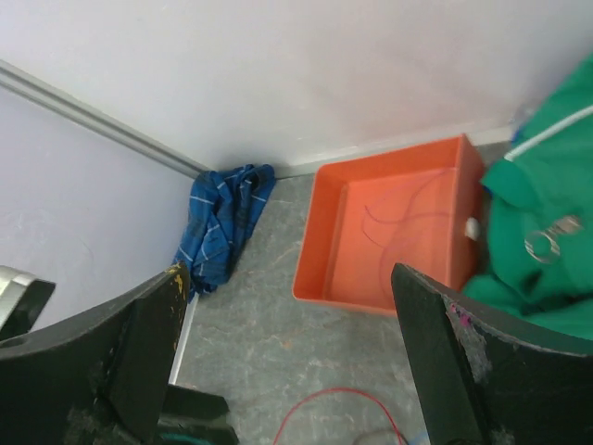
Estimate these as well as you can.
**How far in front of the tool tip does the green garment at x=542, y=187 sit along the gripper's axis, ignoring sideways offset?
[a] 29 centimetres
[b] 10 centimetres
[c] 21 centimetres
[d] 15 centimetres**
b

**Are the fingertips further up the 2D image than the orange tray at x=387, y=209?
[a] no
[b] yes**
a

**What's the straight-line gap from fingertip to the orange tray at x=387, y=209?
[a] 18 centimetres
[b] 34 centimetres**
b

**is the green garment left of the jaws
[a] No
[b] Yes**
a

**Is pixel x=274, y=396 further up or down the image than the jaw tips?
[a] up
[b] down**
b

